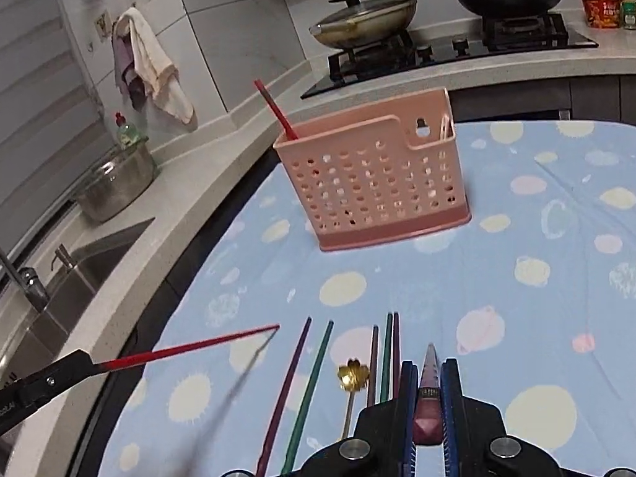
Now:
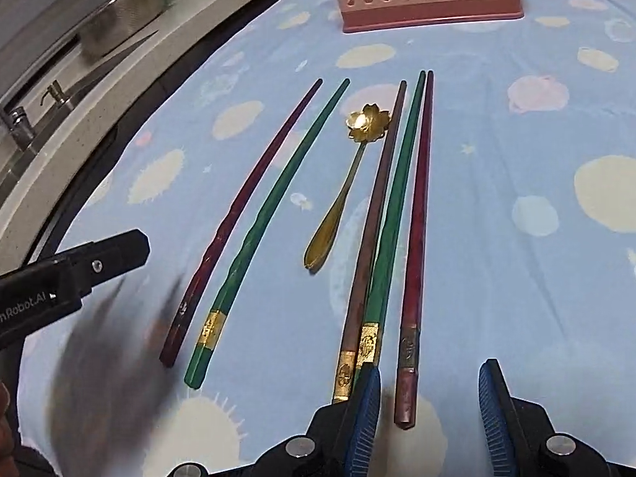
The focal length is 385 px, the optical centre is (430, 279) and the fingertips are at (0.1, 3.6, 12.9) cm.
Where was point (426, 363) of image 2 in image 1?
out of view
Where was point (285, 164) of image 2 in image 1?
[298, 409]
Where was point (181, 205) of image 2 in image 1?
[219, 432]
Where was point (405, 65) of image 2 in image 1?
[376, 304]
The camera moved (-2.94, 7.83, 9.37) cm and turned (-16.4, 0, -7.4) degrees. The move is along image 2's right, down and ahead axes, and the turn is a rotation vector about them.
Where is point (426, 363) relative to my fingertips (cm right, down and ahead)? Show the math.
Same point in image 1: out of view, so can't triangulate
Estimated depth ≈ 14.6 cm
Right of the camera = (x - centre x) × depth / focal length = (426 - 430) × 14.6 / 385 = -0.2 cm
Down from the camera = (y - centre y) × depth / focal length = (363 - 279) × 14.6 / 385 = 3.2 cm
Offset = (right, down, depth) - fingertips = (-0.2, 3.2, 14.6) - (0.1, 3.6, 12.9) = (-0.3, -0.4, 1.7) cm
Would the fingertips close on that exact spot? no
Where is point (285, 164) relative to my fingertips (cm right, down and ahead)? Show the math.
Same point in image 1: (298, 409)
Lens distortion: too large to triangulate
Estimated depth ≈ 22.4 cm
Right of the camera ≈ -9.2 cm
Down from the camera ≈ -7.3 cm
Offset = (right, down, depth) - fingertips = (-9.2, -7.3, 22.4) - (0.1, 3.6, 12.9) = (-9.3, -10.9, 9.5) cm
Would the fingertips close on that exact spot? no
